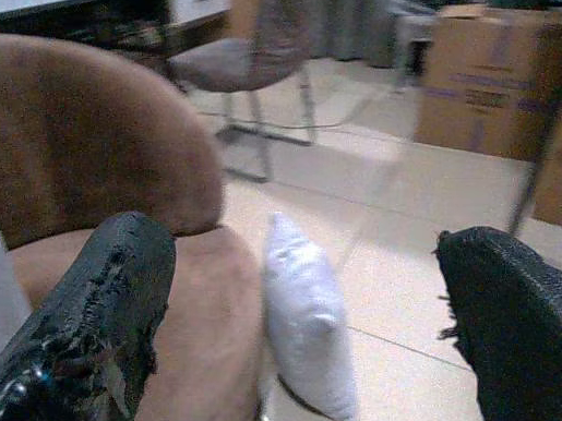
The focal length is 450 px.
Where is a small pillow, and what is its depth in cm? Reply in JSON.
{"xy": [307, 319], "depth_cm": 68.6}
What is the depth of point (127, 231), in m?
0.083
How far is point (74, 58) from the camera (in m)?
0.774
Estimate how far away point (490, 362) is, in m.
0.083
